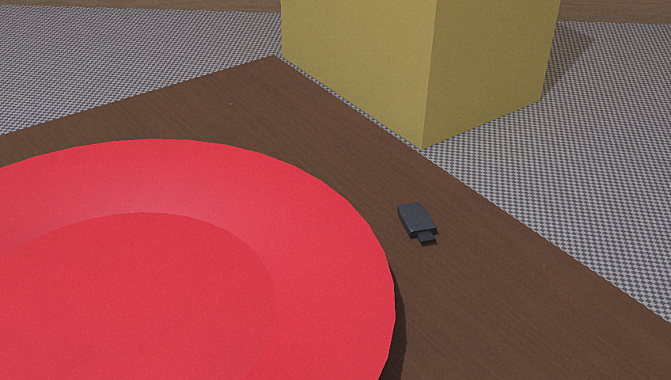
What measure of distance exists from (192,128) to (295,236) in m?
0.134

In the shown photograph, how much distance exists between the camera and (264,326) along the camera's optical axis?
31.7cm

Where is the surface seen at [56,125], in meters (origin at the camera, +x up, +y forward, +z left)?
(0.040, 0.455, 0.173)

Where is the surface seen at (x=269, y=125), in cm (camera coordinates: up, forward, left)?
(4.0, 46.0, 4.1)

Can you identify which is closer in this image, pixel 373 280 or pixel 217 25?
pixel 373 280

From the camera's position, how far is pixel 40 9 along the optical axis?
2.881 meters

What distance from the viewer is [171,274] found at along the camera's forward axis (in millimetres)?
343

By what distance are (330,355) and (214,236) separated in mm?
102

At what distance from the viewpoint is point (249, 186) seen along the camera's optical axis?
1.269ft

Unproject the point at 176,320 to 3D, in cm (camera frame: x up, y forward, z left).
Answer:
(-5.7, 31.9, 6.9)

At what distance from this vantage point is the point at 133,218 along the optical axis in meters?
0.376

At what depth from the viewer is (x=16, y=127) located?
7.127 ft

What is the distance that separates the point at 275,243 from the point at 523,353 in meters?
0.126

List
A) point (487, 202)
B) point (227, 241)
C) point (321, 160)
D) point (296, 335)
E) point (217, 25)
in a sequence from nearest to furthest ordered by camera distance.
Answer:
point (296, 335) → point (227, 241) → point (487, 202) → point (321, 160) → point (217, 25)

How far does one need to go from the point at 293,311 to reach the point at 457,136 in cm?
190.5

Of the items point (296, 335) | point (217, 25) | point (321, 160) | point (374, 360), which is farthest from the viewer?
point (217, 25)

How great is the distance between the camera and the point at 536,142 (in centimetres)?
215.9

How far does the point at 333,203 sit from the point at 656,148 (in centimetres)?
200.9

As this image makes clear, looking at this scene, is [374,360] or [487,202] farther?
[487,202]

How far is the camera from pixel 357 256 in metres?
0.340

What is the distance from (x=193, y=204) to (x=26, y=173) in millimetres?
91

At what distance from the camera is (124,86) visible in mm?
2388
